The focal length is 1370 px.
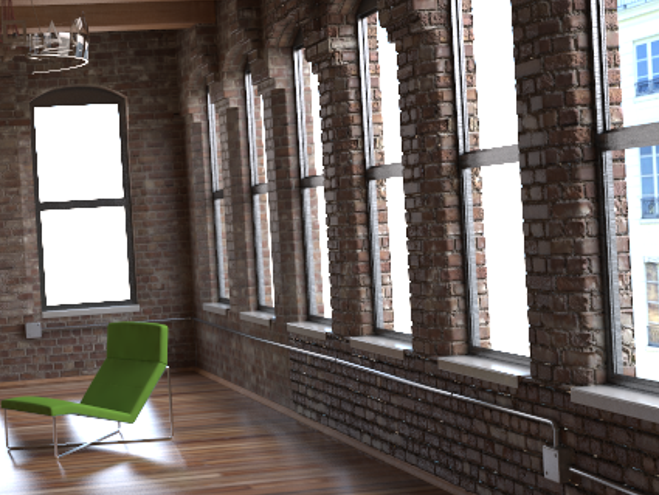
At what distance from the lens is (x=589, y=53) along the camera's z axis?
19.3ft

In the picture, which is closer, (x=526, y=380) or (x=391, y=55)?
(x=526, y=380)

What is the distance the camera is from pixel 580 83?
5.88 metres

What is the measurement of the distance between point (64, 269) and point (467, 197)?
6811 millimetres

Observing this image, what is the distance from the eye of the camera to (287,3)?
29.3ft

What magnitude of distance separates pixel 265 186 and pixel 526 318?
15.3 ft

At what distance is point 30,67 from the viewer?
7.20 metres

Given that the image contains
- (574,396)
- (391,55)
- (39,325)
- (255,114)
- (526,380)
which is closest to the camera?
(574,396)

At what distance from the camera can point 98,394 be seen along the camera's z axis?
9405 millimetres

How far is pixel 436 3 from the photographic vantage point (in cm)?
725

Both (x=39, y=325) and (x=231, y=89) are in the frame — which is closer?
(x=231, y=89)

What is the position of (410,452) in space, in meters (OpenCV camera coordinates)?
(0.44, 1.14, 7.79)

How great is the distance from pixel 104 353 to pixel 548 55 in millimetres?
8057

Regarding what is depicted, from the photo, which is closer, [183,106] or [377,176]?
[377,176]

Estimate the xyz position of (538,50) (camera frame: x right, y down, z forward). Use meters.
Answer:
(0.88, -0.83, 5.98)

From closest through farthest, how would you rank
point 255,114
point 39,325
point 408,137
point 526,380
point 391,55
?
point 526,380
point 408,137
point 391,55
point 255,114
point 39,325

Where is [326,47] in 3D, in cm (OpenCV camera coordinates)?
(-3, -125, 864)

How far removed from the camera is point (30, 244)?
1298cm

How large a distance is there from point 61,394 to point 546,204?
276 inches

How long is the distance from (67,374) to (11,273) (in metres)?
1.12

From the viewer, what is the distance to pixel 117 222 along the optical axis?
43.8ft

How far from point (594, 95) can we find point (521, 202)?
61 centimetres

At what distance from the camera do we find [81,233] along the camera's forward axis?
13242 millimetres
